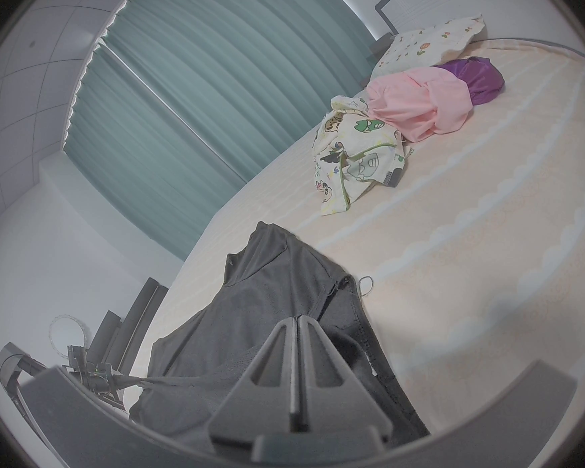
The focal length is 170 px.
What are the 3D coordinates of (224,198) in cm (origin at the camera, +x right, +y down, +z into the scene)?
(-72.7, -37.7, 177.5)

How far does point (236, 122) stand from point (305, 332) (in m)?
1.678

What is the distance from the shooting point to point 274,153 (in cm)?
149.1

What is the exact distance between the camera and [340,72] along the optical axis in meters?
1.083

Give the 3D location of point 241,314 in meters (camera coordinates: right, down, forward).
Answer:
(-0.074, 0.117, 0.235)

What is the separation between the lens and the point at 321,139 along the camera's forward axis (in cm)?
33.6

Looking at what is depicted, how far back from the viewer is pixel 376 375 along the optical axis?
9.0cm

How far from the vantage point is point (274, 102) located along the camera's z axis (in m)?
1.225

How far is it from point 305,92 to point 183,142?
1.207 m

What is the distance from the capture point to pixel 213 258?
1.868 feet

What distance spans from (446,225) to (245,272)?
296 mm

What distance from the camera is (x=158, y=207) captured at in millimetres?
1764

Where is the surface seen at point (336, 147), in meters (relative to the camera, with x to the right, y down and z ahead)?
(0.087, -0.173, 0.320)

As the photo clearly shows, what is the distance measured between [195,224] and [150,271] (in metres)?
0.881

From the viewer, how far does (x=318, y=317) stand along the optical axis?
0.154 metres

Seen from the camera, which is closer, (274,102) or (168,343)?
(168,343)

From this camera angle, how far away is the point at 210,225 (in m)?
1.230

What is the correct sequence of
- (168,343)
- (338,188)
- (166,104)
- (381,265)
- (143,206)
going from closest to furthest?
(381,265)
(338,188)
(168,343)
(166,104)
(143,206)

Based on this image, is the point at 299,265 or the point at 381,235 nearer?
the point at 381,235

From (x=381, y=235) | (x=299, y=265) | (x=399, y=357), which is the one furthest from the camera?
(x=299, y=265)

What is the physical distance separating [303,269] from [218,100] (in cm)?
166.1

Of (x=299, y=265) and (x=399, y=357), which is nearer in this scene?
(x=399, y=357)

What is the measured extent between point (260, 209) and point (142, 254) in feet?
7.440
